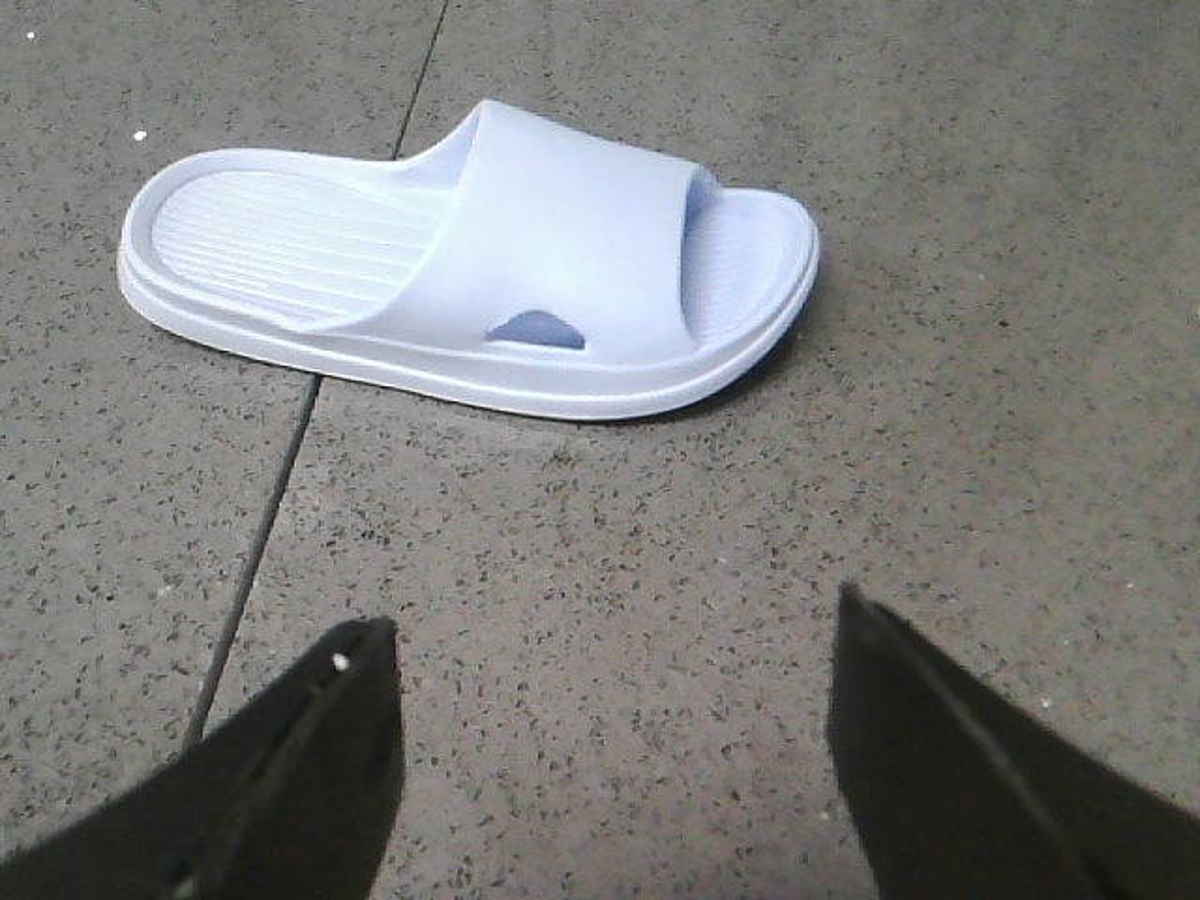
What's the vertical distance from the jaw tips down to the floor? The drop is 0.127 metres.
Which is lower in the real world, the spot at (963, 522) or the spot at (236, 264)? The spot at (963, 522) is lower.
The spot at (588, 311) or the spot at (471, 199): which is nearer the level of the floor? It's the spot at (588, 311).
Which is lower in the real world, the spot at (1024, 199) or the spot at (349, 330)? The spot at (1024, 199) is lower.
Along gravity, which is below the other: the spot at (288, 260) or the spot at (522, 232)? The spot at (288, 260) is lower.
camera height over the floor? It's 0.238 metres up.
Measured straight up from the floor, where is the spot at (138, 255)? It's 0.028 metres up.
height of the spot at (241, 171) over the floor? Its height is 0.028 metres.
